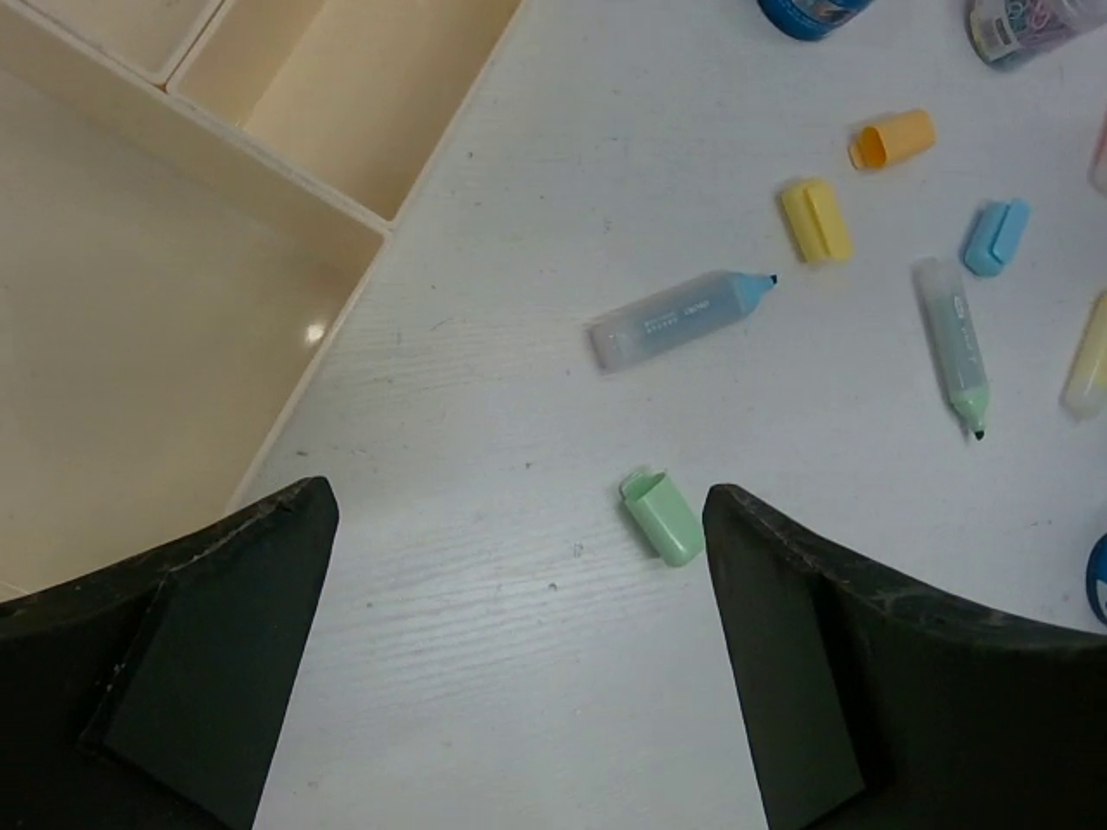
<question>Teleop here, how wide is the green cap so I can set the jaws? Tell me briefly.</question>
<answer>I'd estimate 2.5 centimeters.</answer>
<question>Which one's further back, the tray or the green cap? Tell me briefly.</question>
<answer>the green cap</answer>
<question>Before I go further, how long is the green cap? Tell me briefly.</question>
<answer>4.8 centimeters or so.</answer>
